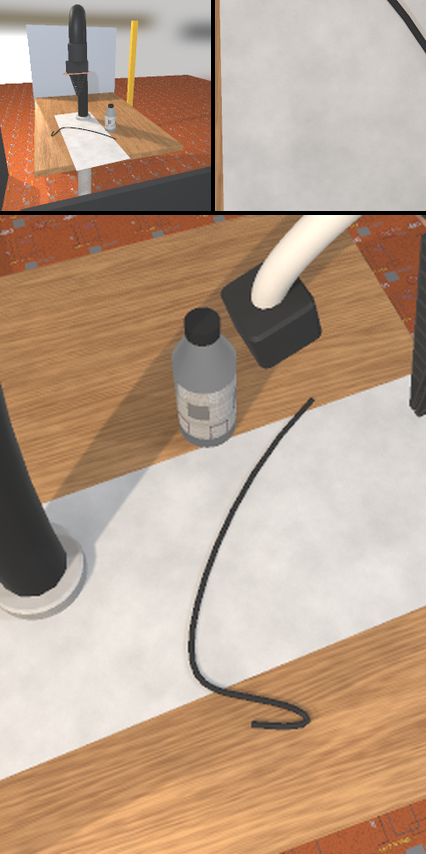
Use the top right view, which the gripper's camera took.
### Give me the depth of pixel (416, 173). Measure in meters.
0.348 meters, roughly.

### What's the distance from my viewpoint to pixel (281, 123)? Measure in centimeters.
Its depth is about 33.3 centimeters.

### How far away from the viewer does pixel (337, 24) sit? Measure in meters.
0.310 meters.

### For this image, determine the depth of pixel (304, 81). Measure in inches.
It's 12.7 inches away.

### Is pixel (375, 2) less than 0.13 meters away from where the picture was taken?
no

